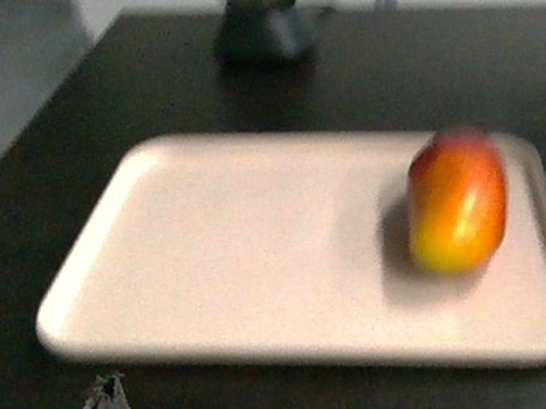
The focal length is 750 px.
- mango in frame: yep
- depth reading for the spot at column 476, row 398: 364 millimetres
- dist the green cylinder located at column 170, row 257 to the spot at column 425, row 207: not in view
